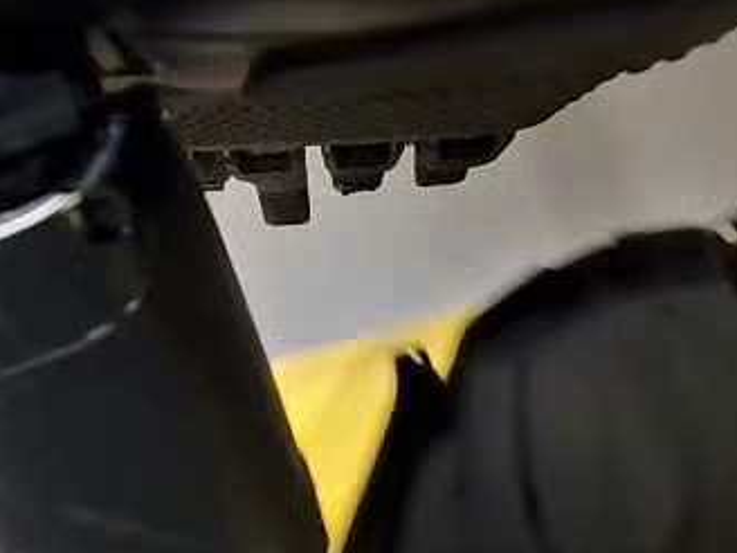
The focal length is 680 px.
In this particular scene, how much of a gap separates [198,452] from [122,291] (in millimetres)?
17

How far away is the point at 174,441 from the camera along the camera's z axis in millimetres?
58

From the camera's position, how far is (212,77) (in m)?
0.061

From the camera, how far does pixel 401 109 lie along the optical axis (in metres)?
0.072

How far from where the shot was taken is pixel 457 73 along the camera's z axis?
0.214 feet

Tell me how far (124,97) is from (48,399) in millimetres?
26

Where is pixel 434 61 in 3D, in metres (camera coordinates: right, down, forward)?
(0.006, -0.019, 0.063)

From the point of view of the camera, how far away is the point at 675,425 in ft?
0.627

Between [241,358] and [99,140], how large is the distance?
0.024 m

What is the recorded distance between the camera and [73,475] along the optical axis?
0.181ft

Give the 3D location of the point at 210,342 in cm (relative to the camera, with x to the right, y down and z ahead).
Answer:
(-1.5, 0.6, 6.0)

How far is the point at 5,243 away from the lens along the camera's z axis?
0.050m

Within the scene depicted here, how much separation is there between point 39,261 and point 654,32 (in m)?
0.054

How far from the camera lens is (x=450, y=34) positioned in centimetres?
6.1

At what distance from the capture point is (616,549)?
6.30 inches

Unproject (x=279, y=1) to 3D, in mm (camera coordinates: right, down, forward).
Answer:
(-7, -21, 53)
